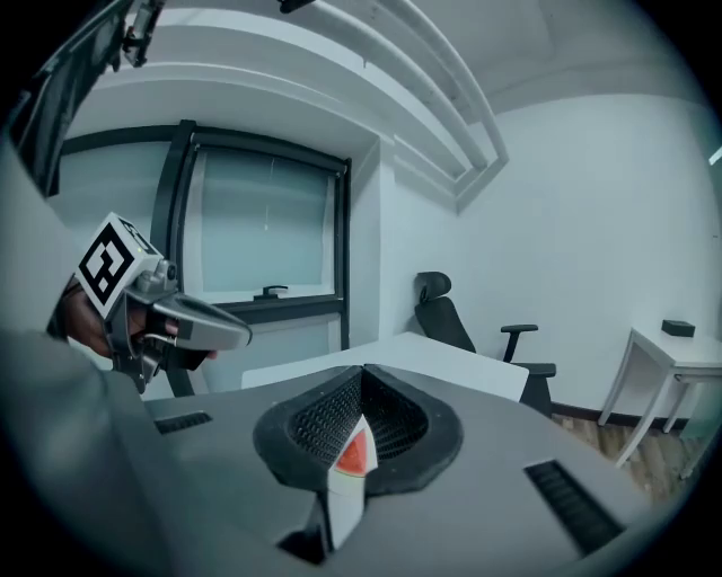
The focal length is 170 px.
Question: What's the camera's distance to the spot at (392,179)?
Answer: Depth: 31.2 inches.

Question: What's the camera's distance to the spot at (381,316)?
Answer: Depth: 31.4 inches.

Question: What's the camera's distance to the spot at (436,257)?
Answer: Depth: 45.7 inches.

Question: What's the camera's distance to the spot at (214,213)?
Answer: Depth: 23.9 inches.

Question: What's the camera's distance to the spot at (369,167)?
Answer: Depth: 31.4 inches.

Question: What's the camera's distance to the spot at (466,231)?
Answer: Depth: 52.2 inches.

